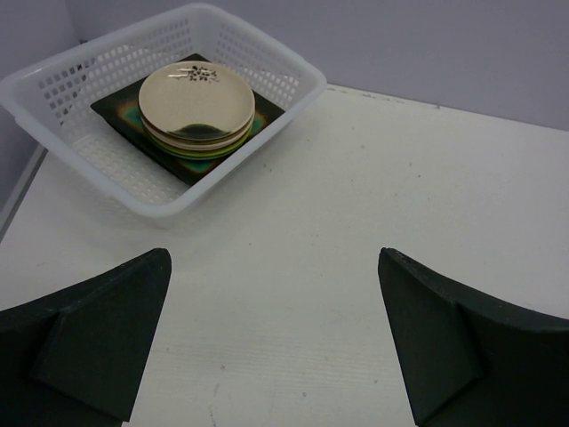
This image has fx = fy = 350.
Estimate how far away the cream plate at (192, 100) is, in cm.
45.7
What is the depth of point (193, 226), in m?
0.441
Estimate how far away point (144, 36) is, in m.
0.493
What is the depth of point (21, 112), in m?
0.362
